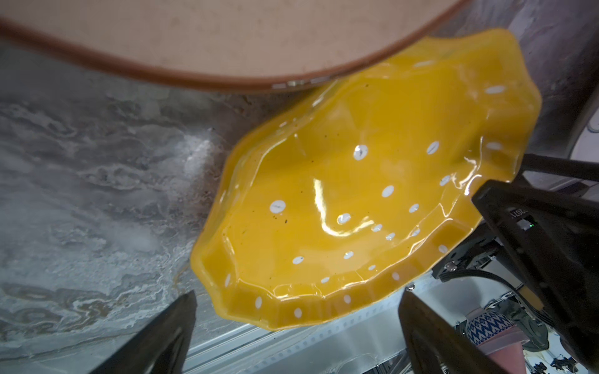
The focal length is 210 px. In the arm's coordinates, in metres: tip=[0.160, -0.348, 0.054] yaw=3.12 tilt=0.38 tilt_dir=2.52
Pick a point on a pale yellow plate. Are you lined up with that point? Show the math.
Pale yellow plate: at (342, 208)
Where the gripper would land: (276, 240)
Offset right in the picture ≈ 0.041 m
Offset up in the picture ≈ 0.010 m
Picture right, in the arm's axes = (cos(yaw), sin(yaw)) = (cos(3.12), sin(3.12)) = (-1.000, 0.022)
Picture up, in the arm's axes = (-sin(yaw), cos(yaw)) = (-0.022, -1.000)
Move = offset right · picture right + offset up · picture up = 0.041 · (-1.000, 0.022) + 0.010 · (-0.022, -1.000) = (-0.041, -0.009) m
Target = tip + move = (0.160, -0.348) + (-0.041, -0.009) = (0.119, -0.357) m
Length of the move = √((-0.041)² + (-0.009)²) = 0.042 m
Lined up (within 0.02 m)? 0.042 ≥ 0.02, so no
